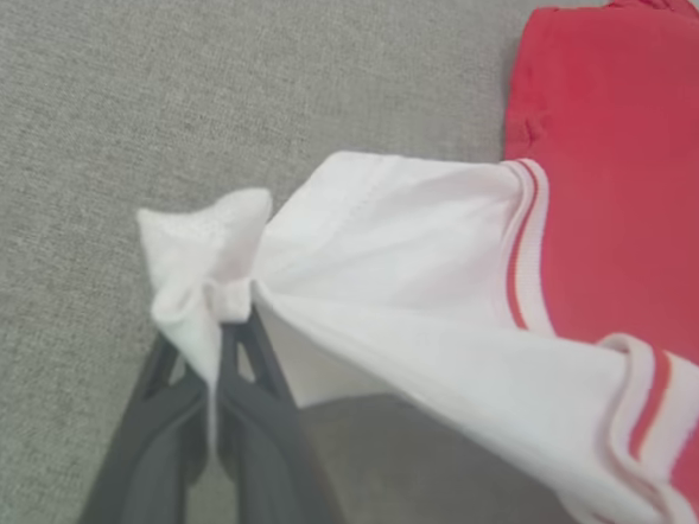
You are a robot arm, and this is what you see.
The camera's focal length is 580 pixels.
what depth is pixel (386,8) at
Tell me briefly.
About 27.8 centimeters.
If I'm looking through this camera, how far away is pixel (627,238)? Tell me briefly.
23.1 centimeters or so.
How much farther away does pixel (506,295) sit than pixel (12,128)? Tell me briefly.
Roughly 3.3 centimeters.
